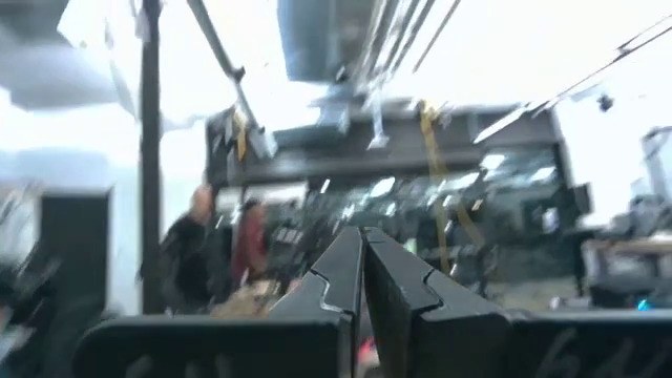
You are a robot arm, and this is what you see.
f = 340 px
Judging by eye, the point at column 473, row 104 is 444 cm from the camera.
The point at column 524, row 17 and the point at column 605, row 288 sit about 251 cm from each other.
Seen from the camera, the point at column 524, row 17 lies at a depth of 283 cm.
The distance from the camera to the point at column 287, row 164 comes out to 490 cm.
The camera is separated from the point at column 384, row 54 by 330 cm.
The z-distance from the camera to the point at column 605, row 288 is 308 cm.
